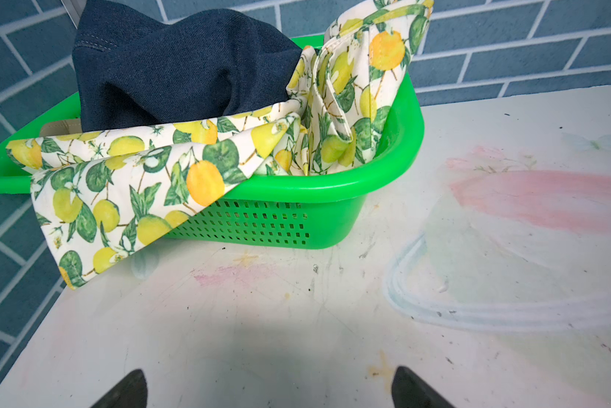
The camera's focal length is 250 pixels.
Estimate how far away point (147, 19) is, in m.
0.223
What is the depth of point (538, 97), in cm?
31.7
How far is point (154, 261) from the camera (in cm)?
24.4
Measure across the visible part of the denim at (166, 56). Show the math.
Physical size ≈ 20.2 cm
Opposite edges: (74, 66), (294, 43)
Size in pixels = √((294 − 74)² + (66 − 43)²) = 221 px
